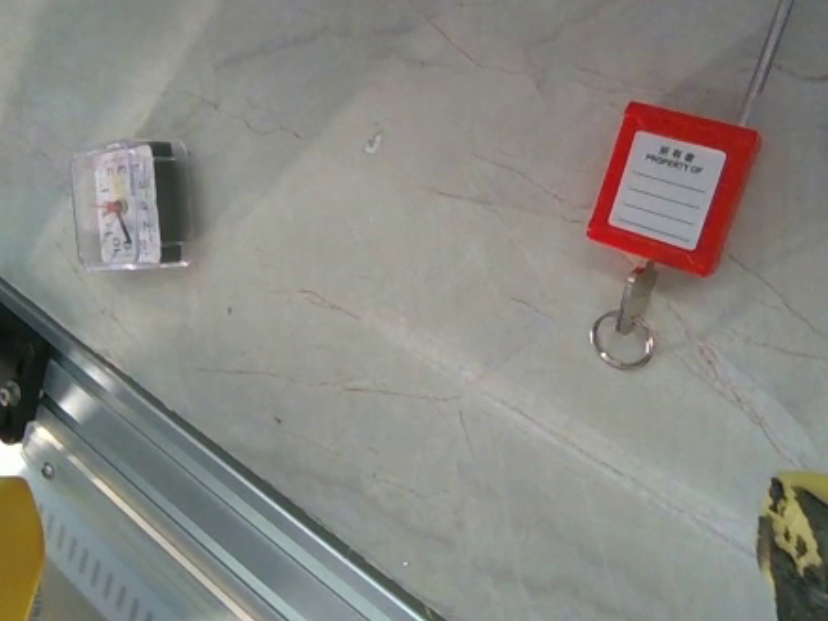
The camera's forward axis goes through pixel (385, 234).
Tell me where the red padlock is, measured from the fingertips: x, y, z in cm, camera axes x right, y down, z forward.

(8.4, -4.9, 12.9)

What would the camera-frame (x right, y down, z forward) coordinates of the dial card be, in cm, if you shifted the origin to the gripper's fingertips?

(-11.8, -4.8, 24.7)

